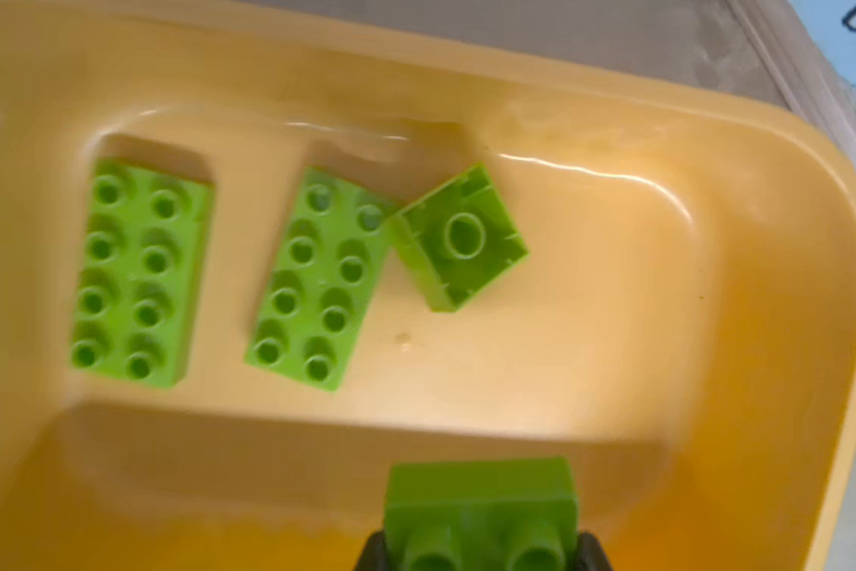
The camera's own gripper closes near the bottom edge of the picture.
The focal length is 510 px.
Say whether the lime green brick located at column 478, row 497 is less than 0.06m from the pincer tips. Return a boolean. true
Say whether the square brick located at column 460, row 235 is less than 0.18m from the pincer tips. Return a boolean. true
